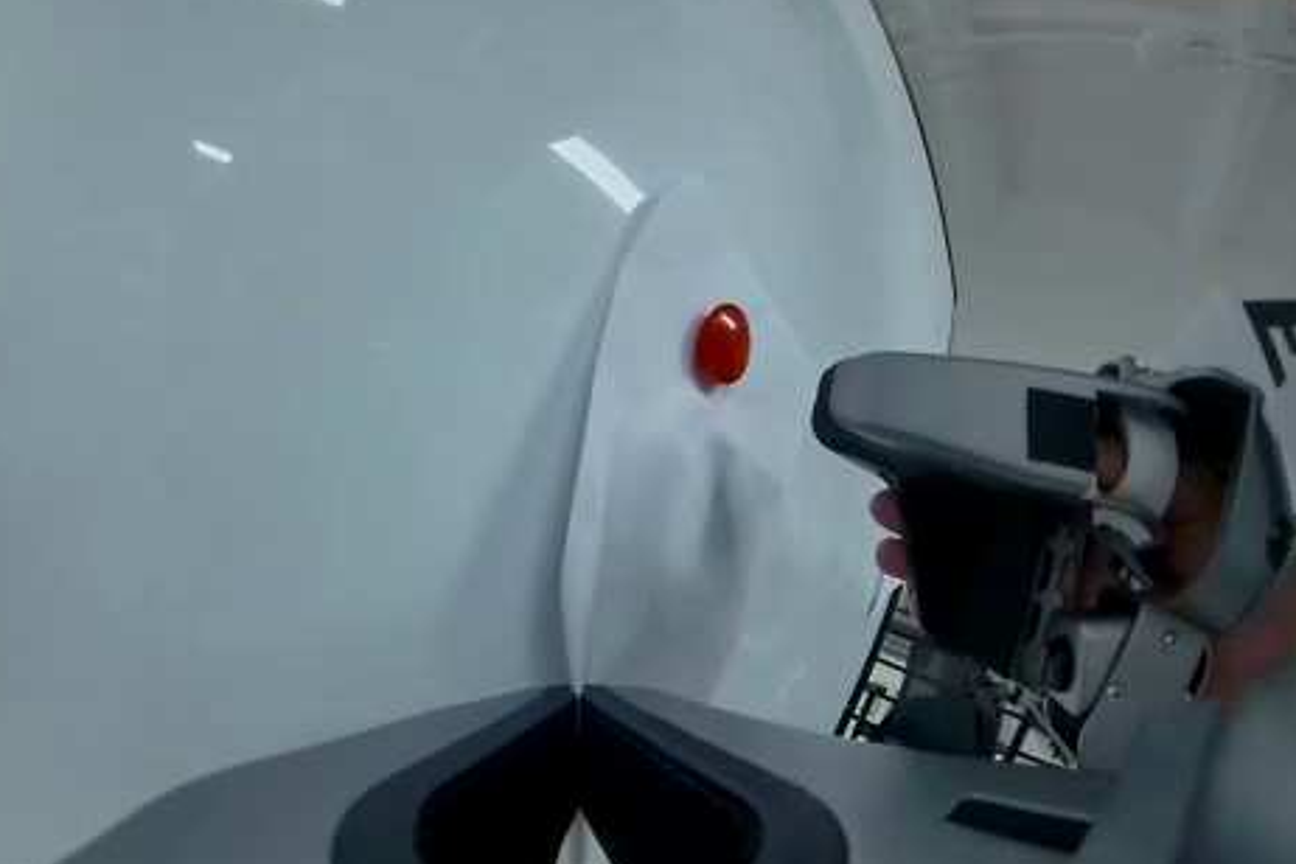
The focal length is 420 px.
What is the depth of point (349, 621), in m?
0.085
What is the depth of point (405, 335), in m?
0.082
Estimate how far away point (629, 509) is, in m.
0.136
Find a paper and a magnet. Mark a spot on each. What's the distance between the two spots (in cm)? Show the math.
Paper: at (663, 503), depth ≈ 14.3 cm
Magnet: at (722, 346), depth ≈ 13.6 cm
Difference across the image ≈ 5.7 cm
Depth difference = 14.3 - 13.6 = 0.7 cm
Distance = √(difference across the image² + depth difference²) = √(5.7² + 0.7²) = 5.7 cm
